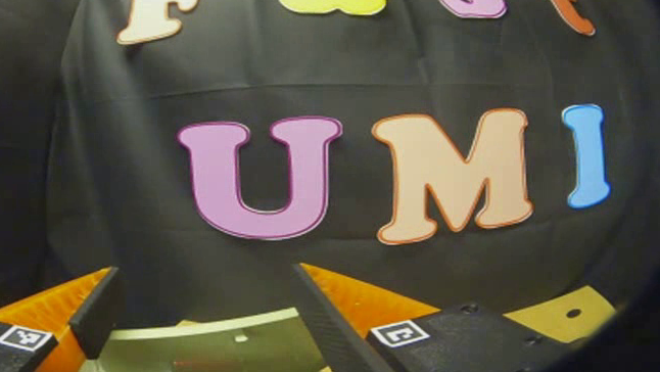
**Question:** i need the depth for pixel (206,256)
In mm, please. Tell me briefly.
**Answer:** Pixel (206,256) has a depth from the camera of 638 mm.

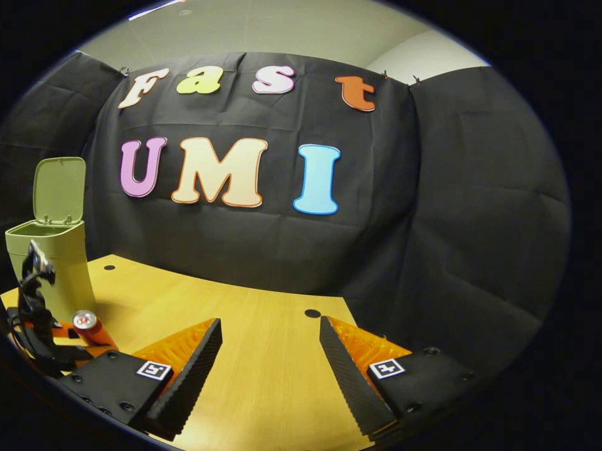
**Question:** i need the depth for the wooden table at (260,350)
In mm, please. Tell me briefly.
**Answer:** The wooden table at (260,350) has a depth from the camera of 365 mm.

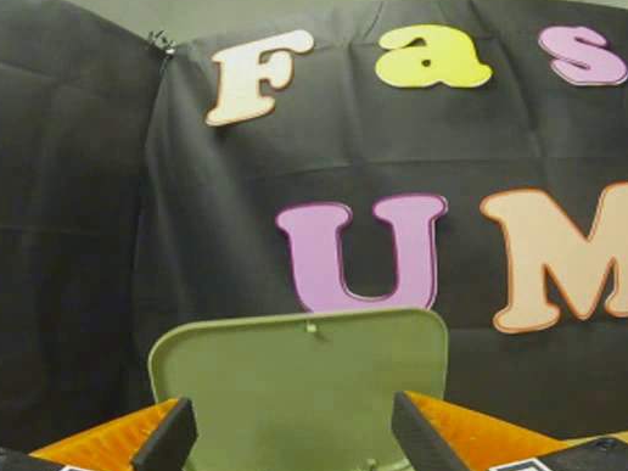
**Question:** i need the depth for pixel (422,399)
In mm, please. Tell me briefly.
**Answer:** Pixel (422,399) has a depth from the camera of 137 mm.

